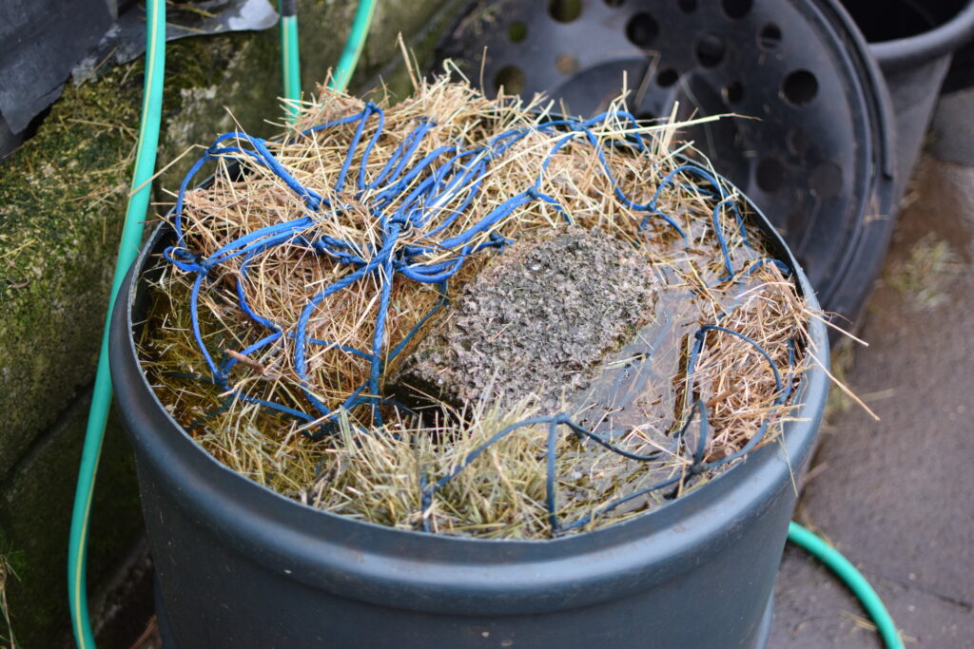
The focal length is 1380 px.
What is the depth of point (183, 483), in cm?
97.2
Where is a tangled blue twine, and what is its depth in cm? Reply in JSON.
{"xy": [416, 262], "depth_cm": 112.6}
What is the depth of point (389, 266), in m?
1.095
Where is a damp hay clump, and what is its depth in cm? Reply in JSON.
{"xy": [398, 264], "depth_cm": 110.9}
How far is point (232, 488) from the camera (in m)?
0.956
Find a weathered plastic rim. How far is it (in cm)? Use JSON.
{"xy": [441, 555], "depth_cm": 92.6}
